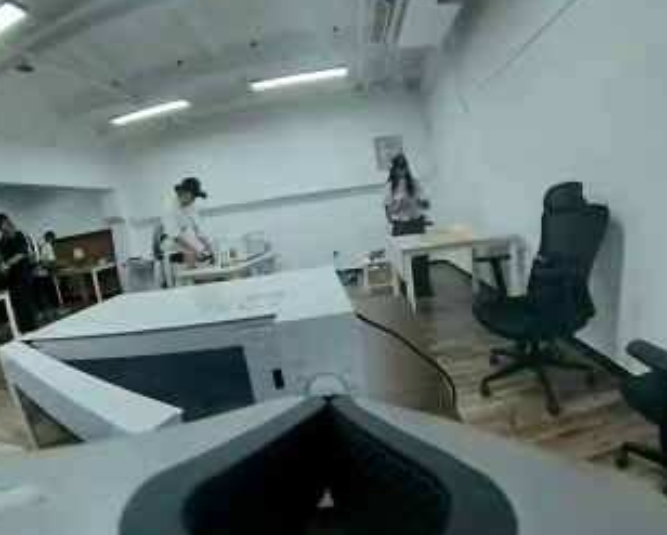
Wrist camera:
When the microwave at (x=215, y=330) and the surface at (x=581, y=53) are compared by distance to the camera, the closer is the microwave at (x=215, y=330).
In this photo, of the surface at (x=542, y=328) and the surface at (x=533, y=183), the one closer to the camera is the surface at (x=542, y=328).
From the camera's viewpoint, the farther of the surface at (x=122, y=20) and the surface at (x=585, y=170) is the surface at (x=122, y=20).
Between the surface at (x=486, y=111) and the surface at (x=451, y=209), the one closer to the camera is the surface at (x=486, y=111).
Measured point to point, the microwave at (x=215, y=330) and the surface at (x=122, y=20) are 3.67 m apart.
